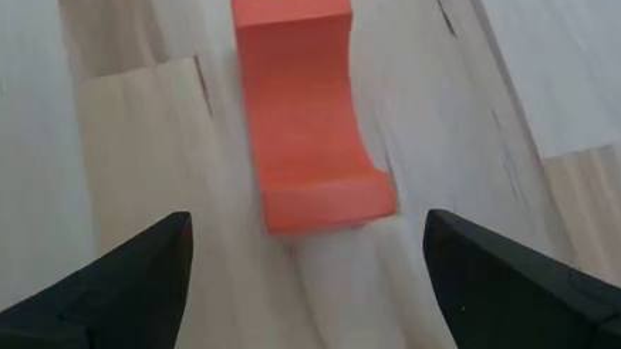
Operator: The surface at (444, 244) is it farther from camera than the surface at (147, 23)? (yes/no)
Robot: no
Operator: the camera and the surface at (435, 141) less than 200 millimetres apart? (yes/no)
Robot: yes
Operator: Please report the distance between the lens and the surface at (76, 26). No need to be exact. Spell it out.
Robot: one hundred thirty-two millimetres
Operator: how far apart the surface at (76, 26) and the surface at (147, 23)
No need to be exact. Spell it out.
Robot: twenty-two millimetres
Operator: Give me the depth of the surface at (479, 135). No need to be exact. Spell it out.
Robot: one hundred thirty-nine millimetres
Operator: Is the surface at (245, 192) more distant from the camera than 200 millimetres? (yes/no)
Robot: no
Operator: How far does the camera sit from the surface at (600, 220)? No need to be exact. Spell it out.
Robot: one hundred thirty-eight millimetres
